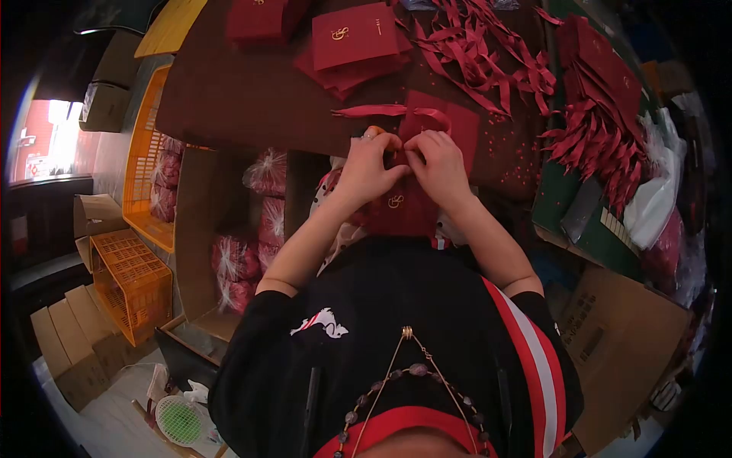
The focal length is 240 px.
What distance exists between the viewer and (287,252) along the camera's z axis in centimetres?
34.3

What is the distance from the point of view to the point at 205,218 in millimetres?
715

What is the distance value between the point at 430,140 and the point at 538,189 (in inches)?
10.00

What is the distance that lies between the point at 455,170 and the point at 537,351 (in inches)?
9.67

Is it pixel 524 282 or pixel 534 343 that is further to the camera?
pixel 524 282

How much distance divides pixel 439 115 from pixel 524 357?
357 millimetres

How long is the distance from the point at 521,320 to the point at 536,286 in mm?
142

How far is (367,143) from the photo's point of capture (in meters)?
0.325

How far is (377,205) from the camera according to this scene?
46.0 centimetres

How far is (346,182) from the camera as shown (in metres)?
0.321

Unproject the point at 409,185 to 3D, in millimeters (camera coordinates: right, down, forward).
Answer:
(85, -87, 450)

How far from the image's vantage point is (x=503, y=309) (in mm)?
226

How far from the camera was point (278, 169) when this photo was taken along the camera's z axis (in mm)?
622

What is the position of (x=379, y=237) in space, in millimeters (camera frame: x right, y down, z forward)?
(27, 15, 467)

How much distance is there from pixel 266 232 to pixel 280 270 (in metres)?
0.381

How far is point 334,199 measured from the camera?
1.059ft

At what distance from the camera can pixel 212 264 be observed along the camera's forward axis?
0.728 metres

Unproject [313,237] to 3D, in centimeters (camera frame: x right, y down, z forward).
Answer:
(-7.3, 1.0, 32.3)

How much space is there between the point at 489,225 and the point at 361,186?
7.81 inches
